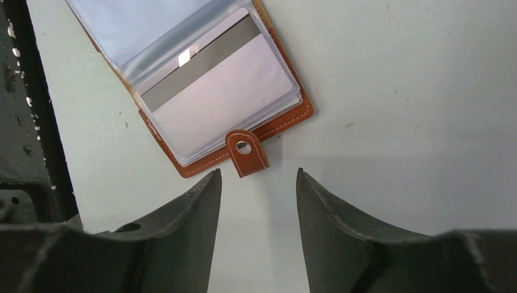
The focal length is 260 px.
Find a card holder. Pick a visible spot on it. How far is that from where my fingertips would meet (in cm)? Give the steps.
Where the fingertips would meet: pixel (257, 176), depth ≈ 14.9 cm
Card holder: pixel (221, 93), depth ≈ 16.0 cm
Forward = object depth − fingertip depth = 16.0 − 14.9 = 1.1 cm
Right of the fingertips ≈ -2.2 cm
Down from the fingertips ≈ -4.9 cm
Straight-line distance = √(forward² + right² + down²) = √(1.1² + (-2.2)² + (-4.9)²) = 5.5 cm
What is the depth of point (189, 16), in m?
0.152
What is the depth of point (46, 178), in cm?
20.3
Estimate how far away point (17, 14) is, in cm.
17.4
